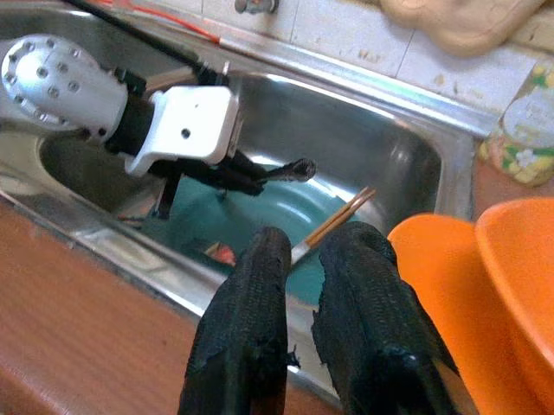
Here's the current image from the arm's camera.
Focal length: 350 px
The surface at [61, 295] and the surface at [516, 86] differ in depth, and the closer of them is the surface at [61, 295].
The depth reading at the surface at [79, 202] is 0.238m.
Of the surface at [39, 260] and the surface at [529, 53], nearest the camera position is the surface at [39, 260].
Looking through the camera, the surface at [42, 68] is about 0.210m away.
